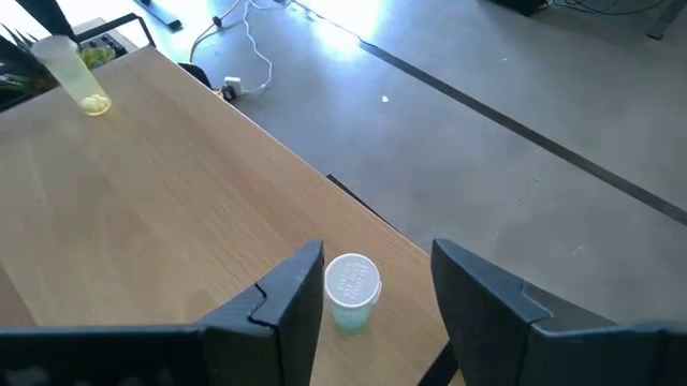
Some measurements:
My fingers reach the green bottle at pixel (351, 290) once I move 1.0 cm to the left, 4.1 cm down and 3.6 cm forward.
